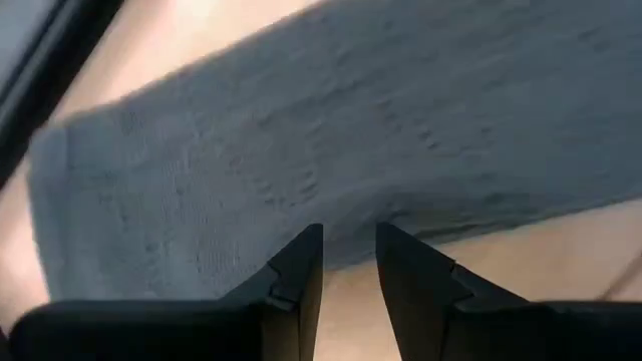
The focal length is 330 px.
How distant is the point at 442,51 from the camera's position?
11.9 cm

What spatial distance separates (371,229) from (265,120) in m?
0.063

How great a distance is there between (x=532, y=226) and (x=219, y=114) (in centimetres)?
13.3

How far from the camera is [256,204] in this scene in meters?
0.141

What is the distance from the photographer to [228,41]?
16.7 cm

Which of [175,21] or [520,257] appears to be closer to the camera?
[520,257]

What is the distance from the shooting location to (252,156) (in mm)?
141

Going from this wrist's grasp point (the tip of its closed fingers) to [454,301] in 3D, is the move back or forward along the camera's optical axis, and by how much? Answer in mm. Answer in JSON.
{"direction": "back", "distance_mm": 50}

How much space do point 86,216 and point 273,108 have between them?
0.119 metres

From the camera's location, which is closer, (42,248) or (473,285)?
(473,285)

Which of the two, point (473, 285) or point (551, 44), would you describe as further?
point (551, 44)

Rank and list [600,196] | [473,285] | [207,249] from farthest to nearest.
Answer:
1. [207,249]
2. [600,196]
3. [473,285]

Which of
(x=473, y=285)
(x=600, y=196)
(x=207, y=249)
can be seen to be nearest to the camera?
(x=473, y=285)

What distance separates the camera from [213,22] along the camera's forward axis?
17.1 cm

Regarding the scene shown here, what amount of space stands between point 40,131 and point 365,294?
0.204m

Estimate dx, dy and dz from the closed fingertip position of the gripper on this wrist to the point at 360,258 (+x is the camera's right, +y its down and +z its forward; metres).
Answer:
(0.005, 0.011, 0.021)

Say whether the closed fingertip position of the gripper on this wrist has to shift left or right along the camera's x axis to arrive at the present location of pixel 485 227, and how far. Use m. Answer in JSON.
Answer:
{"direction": "right", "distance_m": 0.048}

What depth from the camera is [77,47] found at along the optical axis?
7.54 inches

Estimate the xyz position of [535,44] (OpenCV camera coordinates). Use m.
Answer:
(0.074, -0.049, 0.113)

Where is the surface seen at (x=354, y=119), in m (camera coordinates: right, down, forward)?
(0.012, -0.025, 0.127)

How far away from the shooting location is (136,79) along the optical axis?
18.3 cm

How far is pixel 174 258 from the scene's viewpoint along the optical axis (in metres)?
0.153

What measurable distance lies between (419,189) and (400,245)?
0.040 meters

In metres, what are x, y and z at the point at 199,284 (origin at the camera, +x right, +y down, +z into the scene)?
(-0.057, 0.046, 0.149)

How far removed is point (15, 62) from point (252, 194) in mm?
187

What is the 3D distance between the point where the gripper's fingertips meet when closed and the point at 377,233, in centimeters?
1.0

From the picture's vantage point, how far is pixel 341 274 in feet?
0.437
